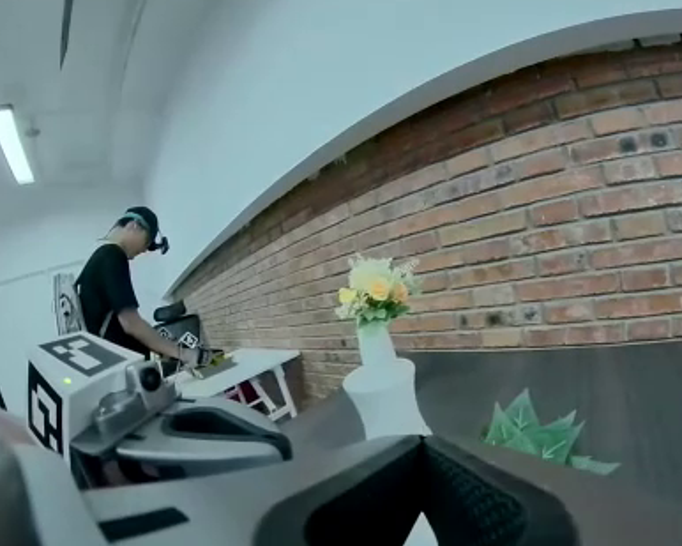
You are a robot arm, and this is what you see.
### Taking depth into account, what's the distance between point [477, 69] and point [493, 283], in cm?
51.4 cm

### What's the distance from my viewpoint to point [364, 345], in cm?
52.9 cm

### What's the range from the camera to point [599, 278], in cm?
40.3 cm

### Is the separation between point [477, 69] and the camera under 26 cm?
No

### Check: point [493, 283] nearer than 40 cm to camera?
No

